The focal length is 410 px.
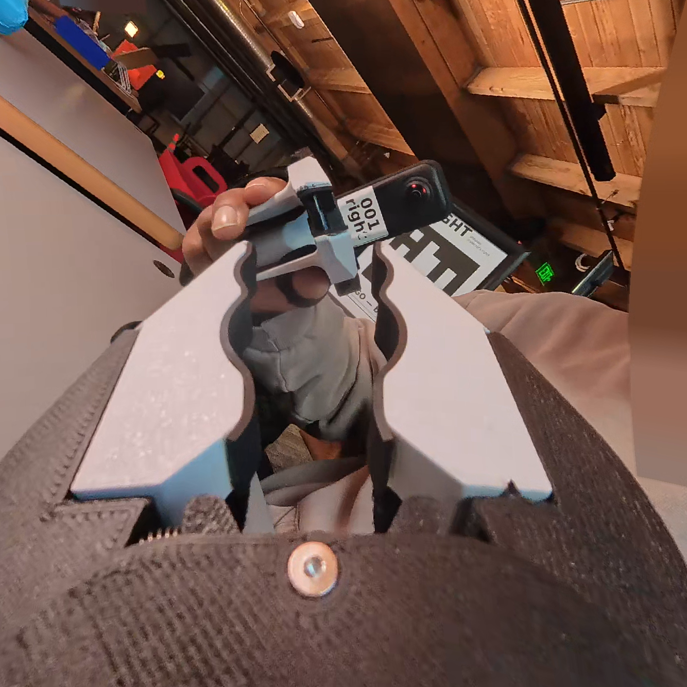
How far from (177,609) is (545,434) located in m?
0.061

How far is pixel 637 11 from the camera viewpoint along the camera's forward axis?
2579 millimetres

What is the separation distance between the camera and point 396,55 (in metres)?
3.738

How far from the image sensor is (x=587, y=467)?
7.2 cm

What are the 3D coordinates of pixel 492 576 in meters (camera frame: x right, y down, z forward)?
(0.017, 0.027, 0.056)

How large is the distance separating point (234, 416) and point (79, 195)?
22.68 inches

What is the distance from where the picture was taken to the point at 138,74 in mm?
3049

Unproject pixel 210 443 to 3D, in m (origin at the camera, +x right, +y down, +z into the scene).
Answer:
(-0.023, 0.016, 0.070)

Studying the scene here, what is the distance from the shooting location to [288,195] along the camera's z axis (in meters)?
0.191

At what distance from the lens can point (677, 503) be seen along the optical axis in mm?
236

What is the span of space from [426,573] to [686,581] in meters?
0.034

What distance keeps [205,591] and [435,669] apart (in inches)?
1.02

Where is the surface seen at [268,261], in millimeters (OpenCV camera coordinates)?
(-41, -45, 212)

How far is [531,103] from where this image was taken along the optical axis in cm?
388.0

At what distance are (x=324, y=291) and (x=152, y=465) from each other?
0.574ft

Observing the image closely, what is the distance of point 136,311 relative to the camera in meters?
0.389

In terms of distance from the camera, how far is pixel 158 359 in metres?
0.084
